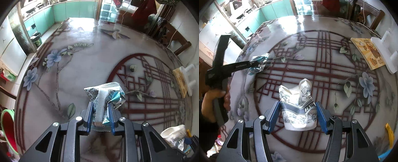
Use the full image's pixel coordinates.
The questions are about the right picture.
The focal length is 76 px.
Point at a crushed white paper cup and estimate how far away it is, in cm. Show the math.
Pixel: (298, 107)
Edges: (280, 109), (314, 102)
Size in pixels = sqrt((314 - 280)^2 + (109 - 102)^2) = 35 px
Real size ≈ 5.1 cm
Depth = focal length * real size / size in pixels = 76 * 5.1 / 35 = 11.1 cm
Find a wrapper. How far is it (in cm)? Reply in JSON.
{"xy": [260, 62], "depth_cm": 22.7}
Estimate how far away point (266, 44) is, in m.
0.294
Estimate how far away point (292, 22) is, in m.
0.329
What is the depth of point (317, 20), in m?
0.298
